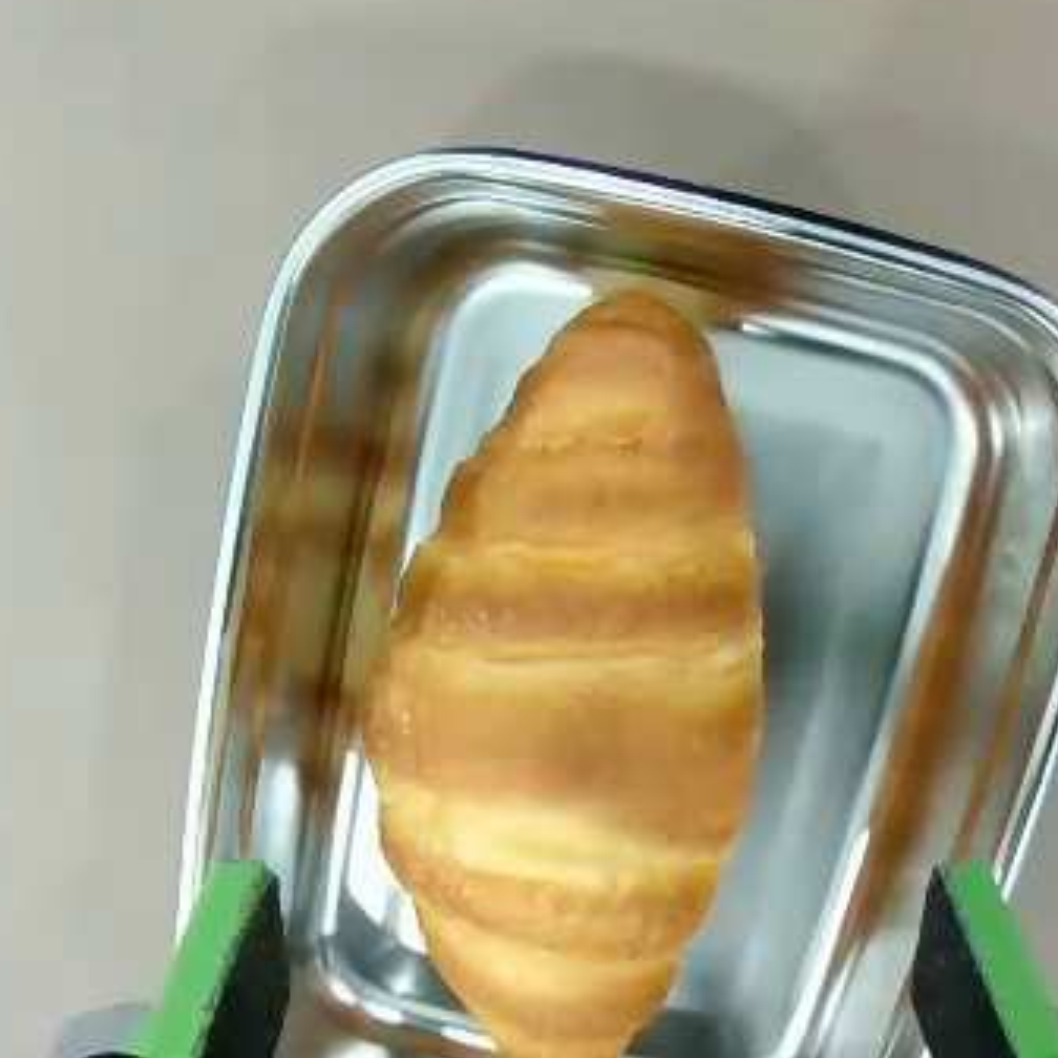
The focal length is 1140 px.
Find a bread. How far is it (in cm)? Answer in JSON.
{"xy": [568, 697], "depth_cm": 17.3}
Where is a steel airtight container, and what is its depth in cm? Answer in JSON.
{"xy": [1046, 543], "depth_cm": 16.7}
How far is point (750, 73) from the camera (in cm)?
19.6
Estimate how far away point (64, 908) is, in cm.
24.1
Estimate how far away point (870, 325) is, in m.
0.194
